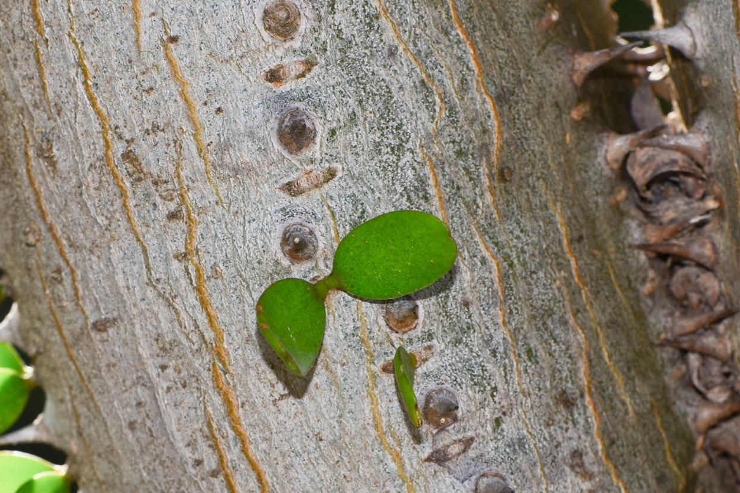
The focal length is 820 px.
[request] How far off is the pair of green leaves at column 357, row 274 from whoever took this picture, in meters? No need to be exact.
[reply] 0.16 m
